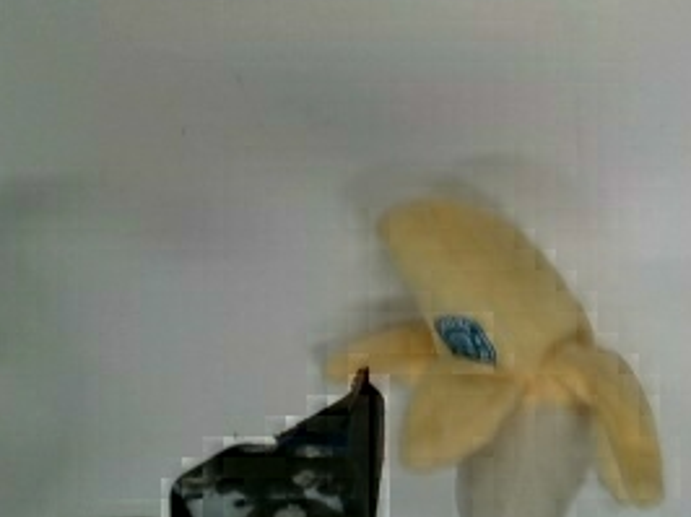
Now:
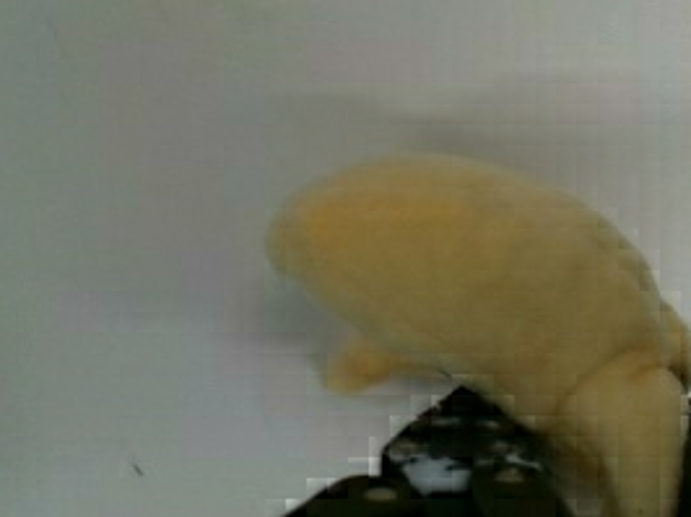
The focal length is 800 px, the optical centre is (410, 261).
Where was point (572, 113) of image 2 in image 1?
[510, 136]
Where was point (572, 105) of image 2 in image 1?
[510, 130]
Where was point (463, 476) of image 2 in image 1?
on the gripper
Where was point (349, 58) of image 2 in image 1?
[347, 101]
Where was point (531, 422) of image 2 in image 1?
moved
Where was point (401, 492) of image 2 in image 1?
on the gripper
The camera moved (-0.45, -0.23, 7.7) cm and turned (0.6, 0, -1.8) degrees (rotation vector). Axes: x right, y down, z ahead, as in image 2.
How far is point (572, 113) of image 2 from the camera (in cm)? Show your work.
In image 1: (510, 136)
Lens distortion: small
With the camera's turn undone = (510, 136) rotated by (-0.6, 0, 1.8) degrees = (514, 148)
Parallax in x = 514 − 572 = -58 px
Pixels from centre = 514 − 410 = 104 px
Depth = (focal length × move right − pixels from centre × move ahead) ÷ parallax = (800 × (-0.45) − 104 × 7.7) ÷ (-58) = (-360 − 800.8) ÷ (-58) = -1160.8 ÷ (-58) = 20.0 cm
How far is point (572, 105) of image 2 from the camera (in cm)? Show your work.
In image 1: (510, 130)
Lens distortion: small
With the camera's turn undone = (510, 130) rotated by (-0.6, 0, 1.8) degrees = (514, 142)
Parallax in x = 514 − 572 = -58 px
Pixels from centre = 514 − 410 = 104 px
Depth = (focal length × move right − pixels from centre × move ahead) ÷ parallax = (800 × (-0.45) − 104 × 7.7) ÷ (-58) = (-360 − 800.8) ÷ (-58) = -1160.8 ÷ (-58) = 20.0 cm
